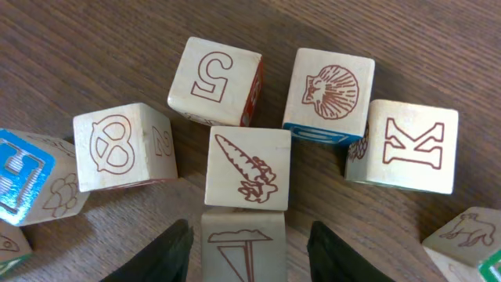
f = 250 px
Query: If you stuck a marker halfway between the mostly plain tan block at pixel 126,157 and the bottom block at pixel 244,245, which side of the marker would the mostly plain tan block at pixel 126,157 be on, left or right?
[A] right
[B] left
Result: B
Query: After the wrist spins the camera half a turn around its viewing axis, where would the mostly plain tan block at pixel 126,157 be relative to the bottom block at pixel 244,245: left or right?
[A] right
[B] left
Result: A
